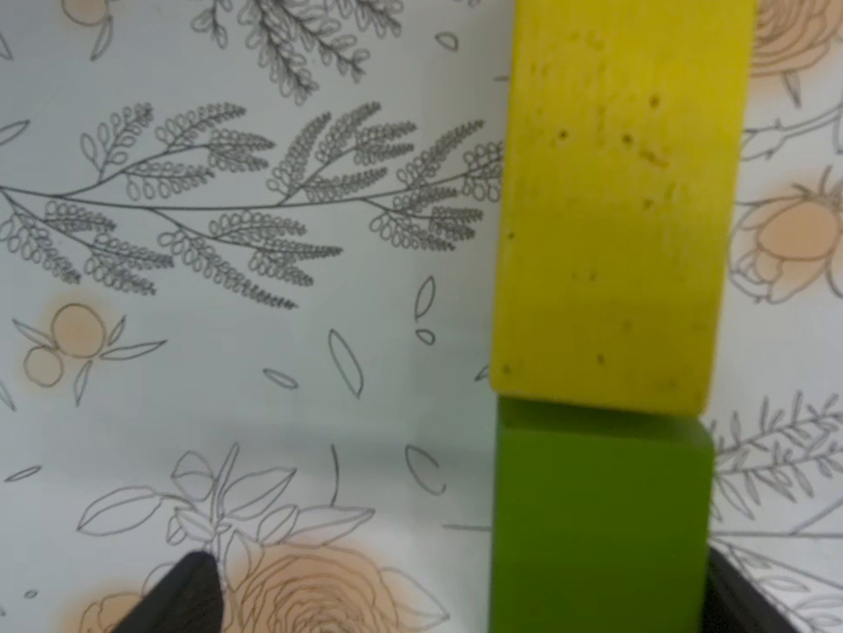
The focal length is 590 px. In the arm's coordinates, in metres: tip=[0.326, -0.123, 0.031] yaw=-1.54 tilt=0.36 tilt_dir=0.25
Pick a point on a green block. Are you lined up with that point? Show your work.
Green block: pixel (596, 584)
Spot straight below the gripper: (449, 507)
Error right in the image ≈ 0.022 m
Error up in the image ≈ 0.008 m, ignoring height (the point only appears below the landing spot because of the viewpoint)
Image right, in the arm's axes = (cos(yaw), sin(yaw)) = (cos(-1.54), sin(-1.54)) = (0.031, -1.000)
Image up, in the arm's axes = (-sin(yaw), cos(yaw)) = (1.000, 0.031)
Move = error right × image right + error up × image up = 0.022 × (0.031, -1.000) + 0.008 × (1.000, 0.031) = (0.009, -0.022) m
Goal = tip + move = (0.326, -0.123) + (0.009, -0.022) = (0.335, -0.145) m
Distance to move = √(0.009² + (-0.022)²) = 0.024 m
Lined up (within 0.02 m)? 0.024 ≥ 0.02, so no
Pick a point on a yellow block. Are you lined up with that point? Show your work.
Yellow block: pixel (623, 158)
Spot straight below the gripper: (449, 507)
Error right in the image ≈ 0.024 m
Error up in the image ≈ 0.062 m
Image right, in the arm's axes = (cos(yaw), sin(yaw)) = (cos(-1.54), sin(-1.54)) = (0.031, -1.000)
Image up, in the arm's axes = (-sin(yaw), cos(yaw)) = (1.000, 0.031)
Move = error right × image right + error up × image up = 0.024 × (0.031, -1.000) + 0.062 × (1.000, 0.031) = (0.063, -0.022) m
Goal = tip + move = (0.326, -0.123) + (0.063, -0.022) = (0.389, -0.145) m
Distance to move = √(0.063² + (-0.022)²) = 0.067 m
Lined up (within 0.02 m)? 0.067 ≥ 0.02, so no
